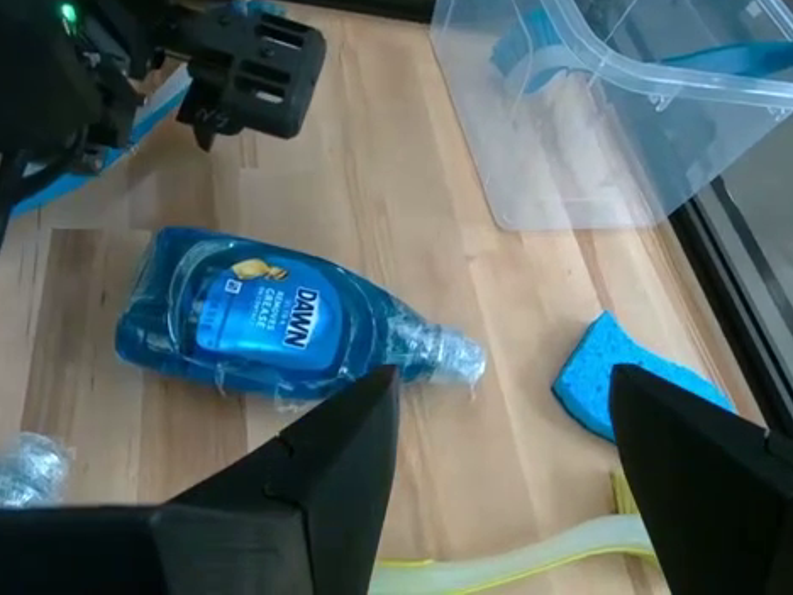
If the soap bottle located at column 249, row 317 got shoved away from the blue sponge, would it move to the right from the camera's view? No.
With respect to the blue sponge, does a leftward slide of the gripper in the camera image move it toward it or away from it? Away from it.
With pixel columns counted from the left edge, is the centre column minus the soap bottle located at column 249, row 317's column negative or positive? Positive.
